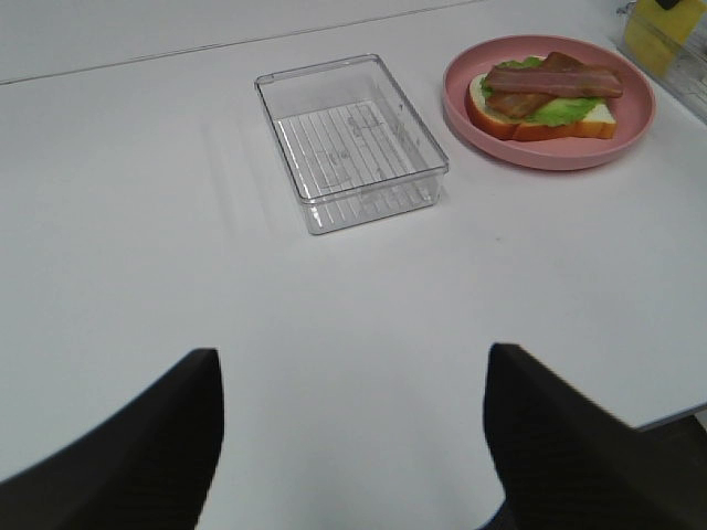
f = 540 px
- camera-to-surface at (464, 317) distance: 41.9 centimetres
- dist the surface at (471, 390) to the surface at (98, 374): 26.4 centimetres
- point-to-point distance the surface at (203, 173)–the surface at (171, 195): 3.9 centimetres
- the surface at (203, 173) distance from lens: 53.3 centimetres
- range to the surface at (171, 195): 51.3 centimetres
